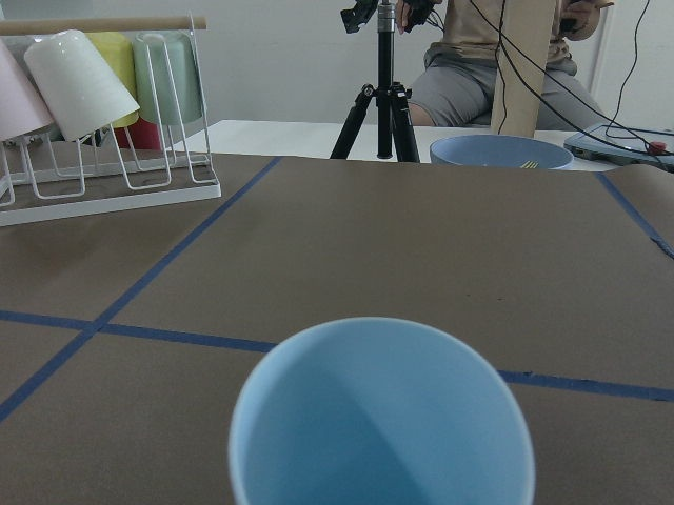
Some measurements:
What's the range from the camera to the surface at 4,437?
About 237 mm.
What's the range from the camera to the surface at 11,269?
About 384 mm.
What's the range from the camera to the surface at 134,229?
About 452 mm.
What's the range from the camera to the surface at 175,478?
About 215 mm.
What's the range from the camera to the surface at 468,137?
About 780 mm.
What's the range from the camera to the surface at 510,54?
About 1081 mm.
